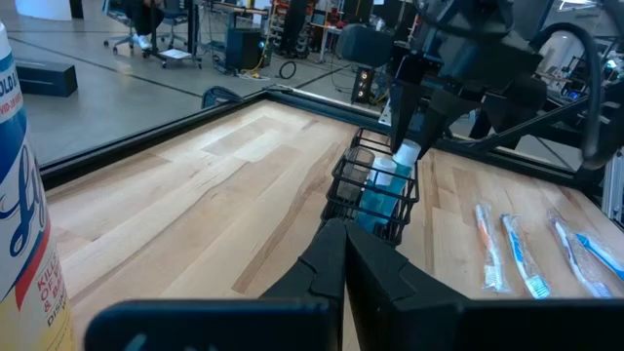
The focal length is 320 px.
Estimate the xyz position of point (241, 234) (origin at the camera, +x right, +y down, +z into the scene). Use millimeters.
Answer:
(-81, 62, 349)

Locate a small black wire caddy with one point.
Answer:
(375, 195)

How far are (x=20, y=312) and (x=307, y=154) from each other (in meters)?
0.453

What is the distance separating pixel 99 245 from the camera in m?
0.302

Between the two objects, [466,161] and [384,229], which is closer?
[384,229]

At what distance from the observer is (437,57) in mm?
266

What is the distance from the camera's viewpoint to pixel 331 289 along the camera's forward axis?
0.200ft

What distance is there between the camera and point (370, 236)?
91 millimetres

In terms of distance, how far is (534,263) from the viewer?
1.304ft

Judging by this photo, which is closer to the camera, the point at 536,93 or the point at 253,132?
the point at 536,93

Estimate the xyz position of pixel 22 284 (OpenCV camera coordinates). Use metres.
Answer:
(-0.116, 0.042, 0.124)

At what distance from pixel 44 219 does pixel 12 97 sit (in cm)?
5.1

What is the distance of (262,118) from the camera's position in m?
0.671

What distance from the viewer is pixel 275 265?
1.050ft

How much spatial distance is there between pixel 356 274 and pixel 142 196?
362 millimetres

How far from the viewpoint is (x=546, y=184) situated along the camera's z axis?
64.8 cm

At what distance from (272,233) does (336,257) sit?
11.48 inches

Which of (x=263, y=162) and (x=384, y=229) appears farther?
(x=263, y=162)
